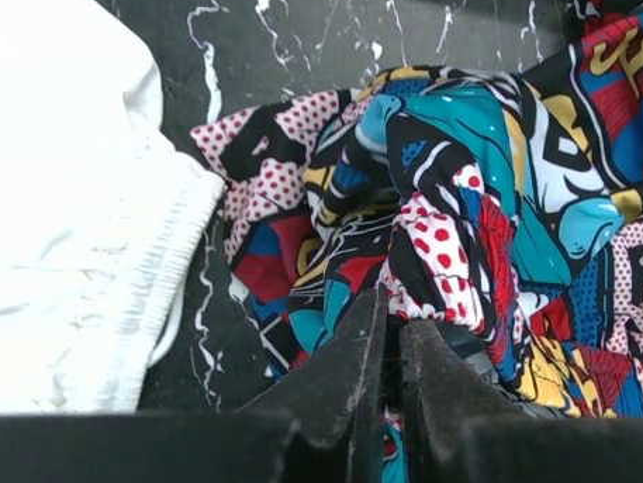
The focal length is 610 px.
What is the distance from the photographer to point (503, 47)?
33.3cm

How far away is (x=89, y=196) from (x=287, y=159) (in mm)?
93

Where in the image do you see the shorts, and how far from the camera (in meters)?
[604, 199], 0.266 meters

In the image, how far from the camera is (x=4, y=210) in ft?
0.97

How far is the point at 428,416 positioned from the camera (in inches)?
2.91

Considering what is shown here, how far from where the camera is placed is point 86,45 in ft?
1.02

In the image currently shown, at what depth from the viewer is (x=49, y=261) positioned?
0.981ft

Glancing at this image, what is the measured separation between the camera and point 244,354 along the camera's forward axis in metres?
0.33

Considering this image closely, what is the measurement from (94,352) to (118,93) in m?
0.13

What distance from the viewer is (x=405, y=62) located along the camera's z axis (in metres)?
0.33

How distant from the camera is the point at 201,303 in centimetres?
33.2

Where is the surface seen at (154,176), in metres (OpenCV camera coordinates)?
(-0.078, -0.031, 0.300)

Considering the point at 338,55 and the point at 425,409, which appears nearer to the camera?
the point at 425,409

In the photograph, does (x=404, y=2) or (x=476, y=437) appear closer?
(x=476, y=437)

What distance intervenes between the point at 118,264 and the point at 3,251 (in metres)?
0.05

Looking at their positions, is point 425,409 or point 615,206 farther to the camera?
point 615,206

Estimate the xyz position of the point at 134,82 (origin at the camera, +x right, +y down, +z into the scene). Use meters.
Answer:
(-0.089, -0.077, 0.306)

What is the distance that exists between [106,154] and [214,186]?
5.1cm
